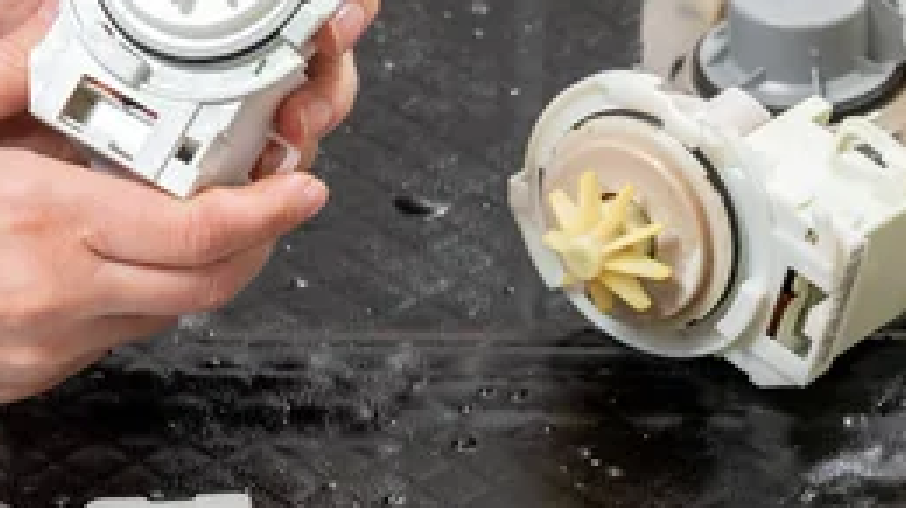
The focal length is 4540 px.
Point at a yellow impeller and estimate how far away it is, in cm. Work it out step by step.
Pixel: (606, 246)
Opposite edges: (561, 190), (645, 310)
Span in pixels = sqrt((645 - 561)**2 + (310 - 190)**2) = 146 px
Actual span ~ 3.1 cm
Distance from the camera = focal length * actual span / span in pixels = 4540 * 3.1 / 146 = 96.4 cm
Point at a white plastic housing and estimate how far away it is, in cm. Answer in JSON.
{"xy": [785, 225], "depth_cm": 97.2}
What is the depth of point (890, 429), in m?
1.014
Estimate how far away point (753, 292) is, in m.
0.986
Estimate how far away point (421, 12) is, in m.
1.126
